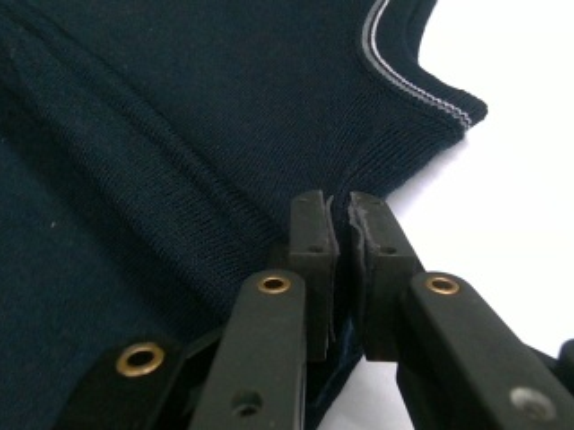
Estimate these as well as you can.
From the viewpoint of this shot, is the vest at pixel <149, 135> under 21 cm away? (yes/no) yes
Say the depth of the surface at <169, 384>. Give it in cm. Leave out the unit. 5.4
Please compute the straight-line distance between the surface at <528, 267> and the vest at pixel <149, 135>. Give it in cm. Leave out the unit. 16.2
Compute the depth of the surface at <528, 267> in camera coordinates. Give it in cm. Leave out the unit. 14.3
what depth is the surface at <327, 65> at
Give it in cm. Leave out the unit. 18.8
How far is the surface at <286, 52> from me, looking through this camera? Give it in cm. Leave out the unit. 19.5
